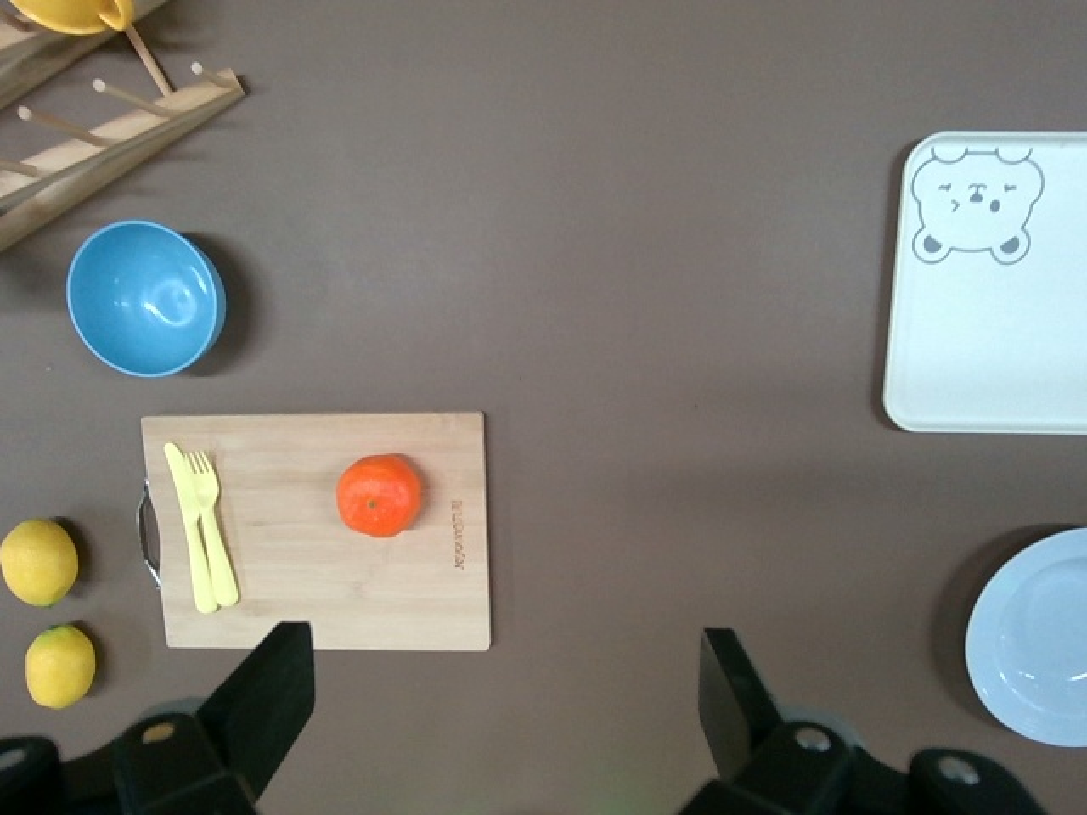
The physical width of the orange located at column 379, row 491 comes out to 72 mm.
